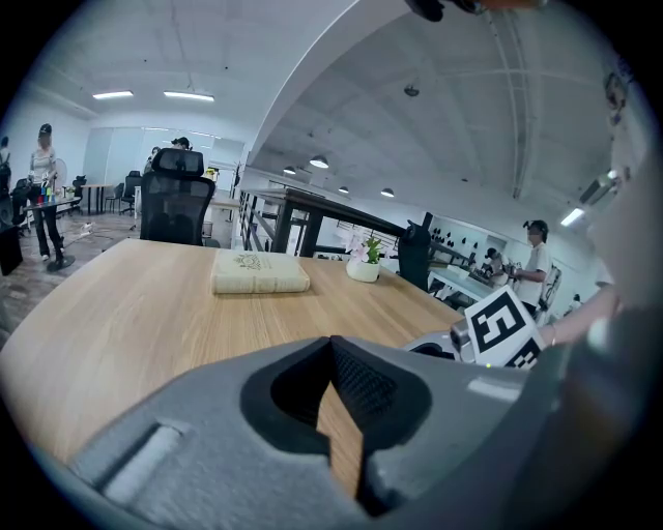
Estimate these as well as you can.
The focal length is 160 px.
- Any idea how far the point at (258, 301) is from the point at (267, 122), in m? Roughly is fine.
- About 3.04 m.
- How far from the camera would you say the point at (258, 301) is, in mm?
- About 308 mm.
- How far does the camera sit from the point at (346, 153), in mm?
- About 4837 mm.
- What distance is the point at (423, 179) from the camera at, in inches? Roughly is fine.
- About 199 in.
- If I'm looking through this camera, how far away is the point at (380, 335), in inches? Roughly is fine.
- About 12 in.
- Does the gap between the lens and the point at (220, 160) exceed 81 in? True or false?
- True.
